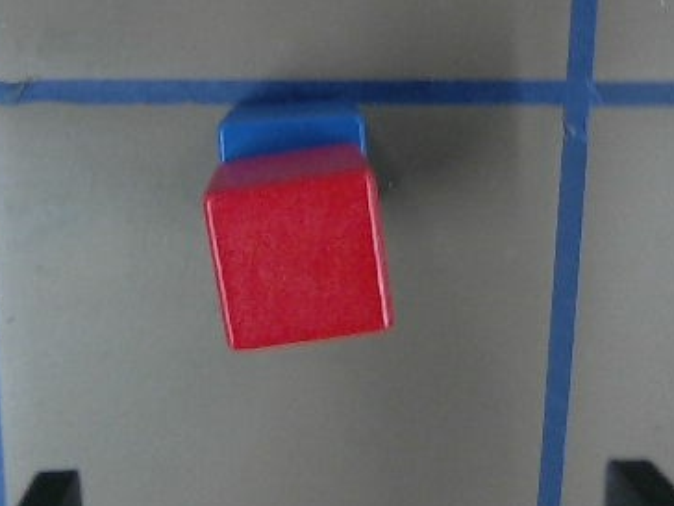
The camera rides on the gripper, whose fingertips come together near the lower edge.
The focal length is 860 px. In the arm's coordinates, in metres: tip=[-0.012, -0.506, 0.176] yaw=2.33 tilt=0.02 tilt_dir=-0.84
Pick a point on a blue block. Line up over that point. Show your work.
Blue block: at (252, 130)
Where the gripper would land: (320, 335)
Gap right in the picture ≈ -0.021 m
Gap up in the picture ≈ 0.058 m
Picture right, in the arm's axes = (cos(yaw), sin(yaw)) = (cos(2.33), sin(2.33)) = (-0.688, 0.725)
Picture up, in the arm's axes = (-sin(yaw), cos(yaw)) = (-0.725, -0.688)
Move = gap right × picture right + gap up × picture up = -0.021 × (-0.688, 0.725) + 0.058 × (-0.725, -0.688) = (-0.028, -0.055) m
Goal = tip + move = (-0.012, -0.506) + (-0.028, -0.055) = (-0.040, -0.561) m
Distance to move = √((-0.028)² + (-0.055)²) = 0.062 m
Already lined up (within 0.02 m)? 0.062 ≥ 0.02, so no
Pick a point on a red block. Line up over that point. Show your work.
Red block: at (293, 217)
Where the gripper would land: (320, 335)
Gap right in the picture ≈ -0.008 m
Gap up in the picture ≈ 0.035 m
Picture right, in the arm's axes = (cos(yaw), sin(yaw)) = (cos(2.33), sin(2.33)) = (-0.688, 0.725)
Picture up, in the arm's axes = (-sin(yaw), cos(yaw)) = (-0.725, -0.688)
Move = gap right × picture right + gap up × picture up = -0.008 × (-0.688, 0.725) + 0.035 × (-0.725, -0.688) = (-0.020, -0.030) m
Goal = tip + move = (-0.012, -0.506) + (-0.020, -0.030) = (-0.032, -0.536) m
Distance to move = √((-0.020)² + (-0.030)²) = 0.036 m
Already lined up (within 0.02 m)? 0.036 ≥ 0.02, so no
